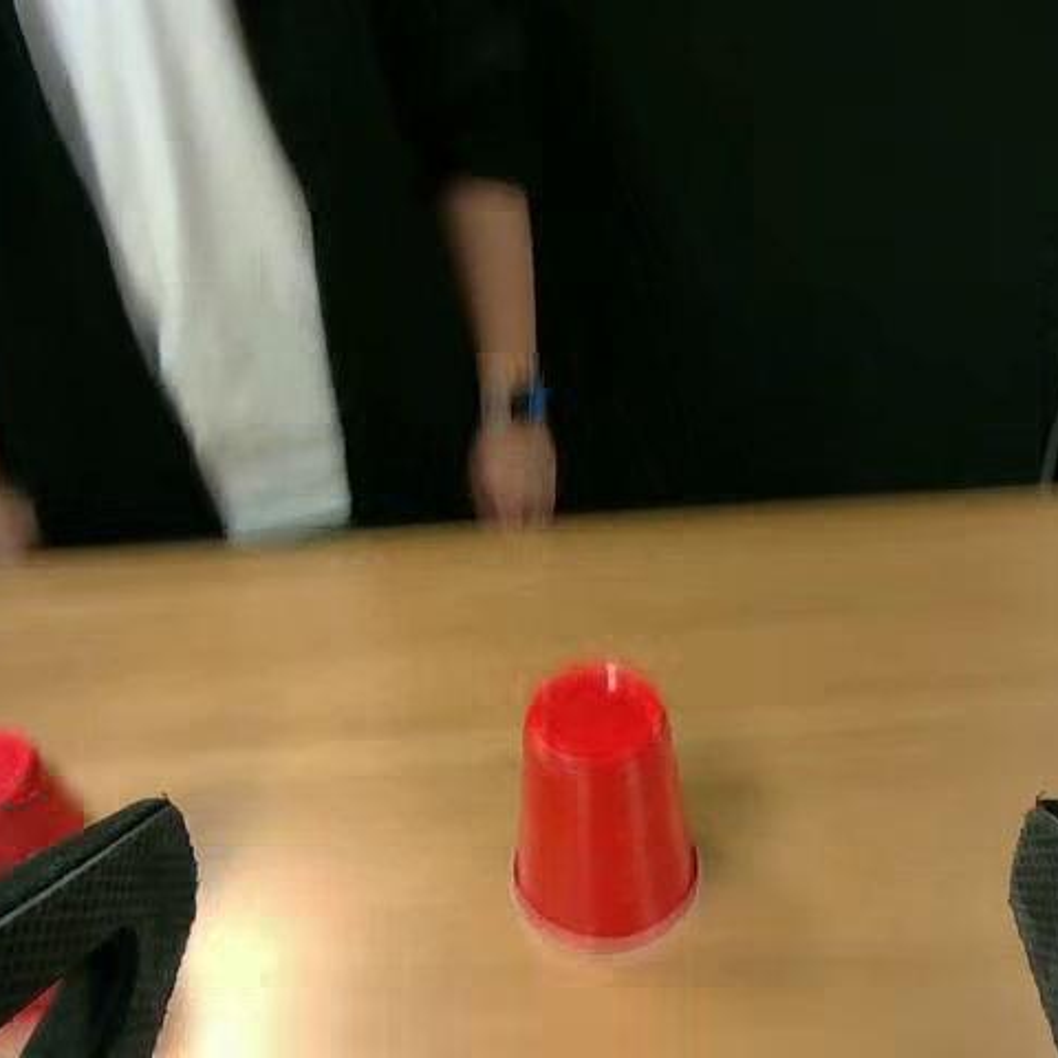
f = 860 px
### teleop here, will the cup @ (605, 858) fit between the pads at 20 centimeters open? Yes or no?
Yes

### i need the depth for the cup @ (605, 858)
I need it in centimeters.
Approximately 38.0 centimeters.

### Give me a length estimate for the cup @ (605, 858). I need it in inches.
Somewhere around 5.4 inches.

